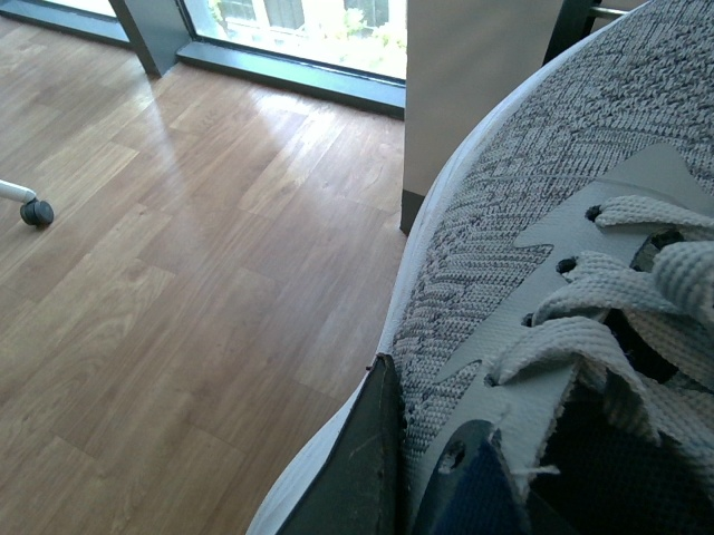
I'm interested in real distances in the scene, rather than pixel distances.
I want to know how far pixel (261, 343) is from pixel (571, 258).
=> 79.5 centimetres
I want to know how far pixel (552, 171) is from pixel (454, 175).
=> 2.9 centimetres
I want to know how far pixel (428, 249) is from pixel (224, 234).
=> 95.6 centimetres
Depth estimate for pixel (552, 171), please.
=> 10.9 centimetres
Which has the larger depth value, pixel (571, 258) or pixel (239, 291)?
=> pixel (239, 291)
